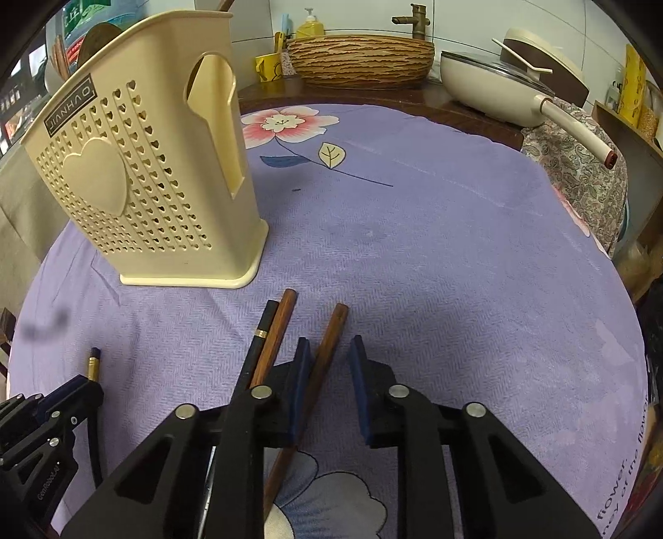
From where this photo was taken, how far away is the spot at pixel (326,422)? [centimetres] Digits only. 10.7
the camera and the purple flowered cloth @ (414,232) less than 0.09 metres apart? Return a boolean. False
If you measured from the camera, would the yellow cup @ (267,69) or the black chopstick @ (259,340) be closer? black chopstick
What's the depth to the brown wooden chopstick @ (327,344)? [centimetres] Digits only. 12.6
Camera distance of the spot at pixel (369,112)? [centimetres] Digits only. 33.2
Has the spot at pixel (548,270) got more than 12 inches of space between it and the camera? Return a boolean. False
